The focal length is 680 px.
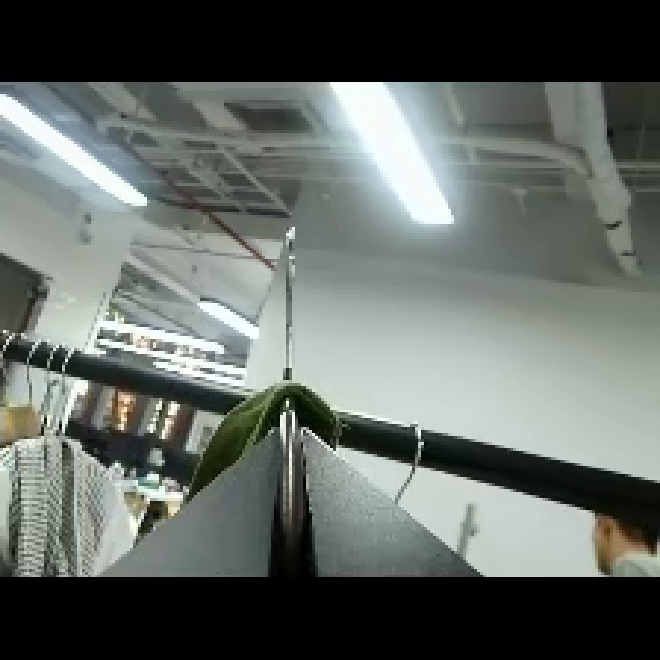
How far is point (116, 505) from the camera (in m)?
0.74

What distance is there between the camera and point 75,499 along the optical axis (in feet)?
2.24

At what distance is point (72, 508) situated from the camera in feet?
2.24

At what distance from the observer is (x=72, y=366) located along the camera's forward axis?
0.78 meters

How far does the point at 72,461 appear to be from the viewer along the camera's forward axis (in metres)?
0.70

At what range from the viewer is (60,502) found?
673 mm

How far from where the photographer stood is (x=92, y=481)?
71.8 cm

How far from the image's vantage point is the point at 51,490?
2.193 ft
